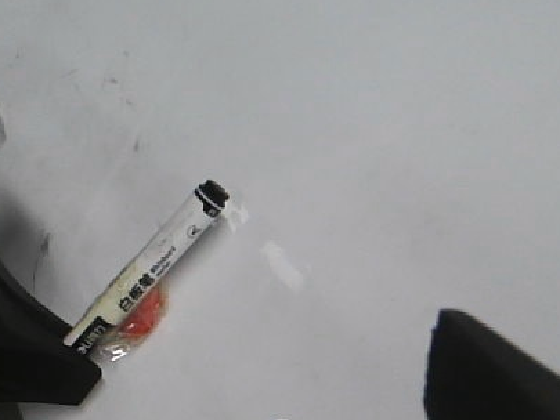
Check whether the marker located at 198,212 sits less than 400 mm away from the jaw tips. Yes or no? yes
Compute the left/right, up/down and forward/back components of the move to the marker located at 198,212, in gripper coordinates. left by 3 mm, then down by 48 mm, then forward by 173 mm
